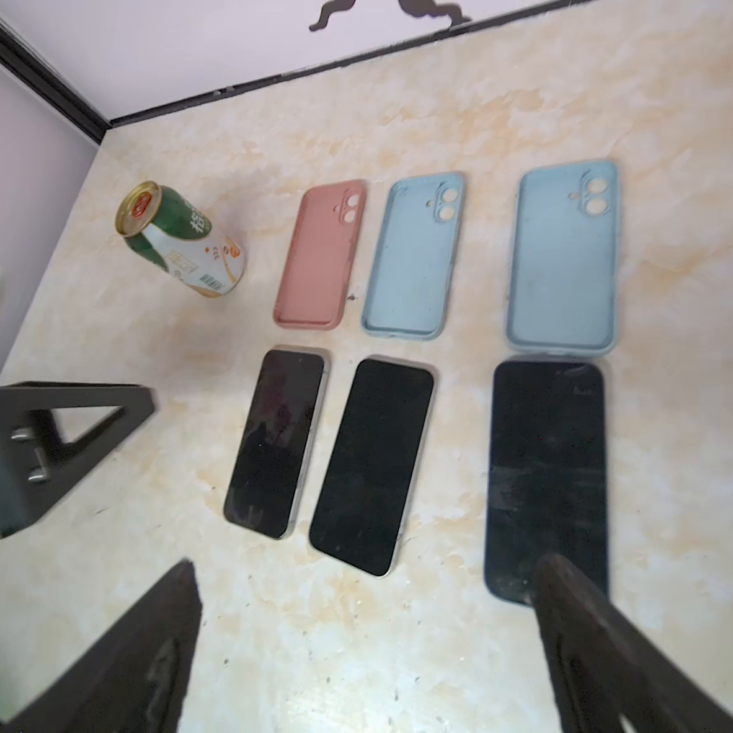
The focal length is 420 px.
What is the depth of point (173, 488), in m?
0.402
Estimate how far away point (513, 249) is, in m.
0.339
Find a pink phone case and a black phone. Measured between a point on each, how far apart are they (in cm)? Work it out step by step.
Pink phone case: pixel (310, 300), depth ≈ 41.1 cm
Black phone: pixel (546, 480), depth ≈ 27.1 cm
Gap across the image ≈ 21.3 cm
Depth gap = 41.1 − 27.1 = 14.0 cm
Total distance = √(gap across the image² + depth gap²) = √(21.3² + 14.0²) = 25.5 cm
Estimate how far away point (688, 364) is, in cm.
26.7
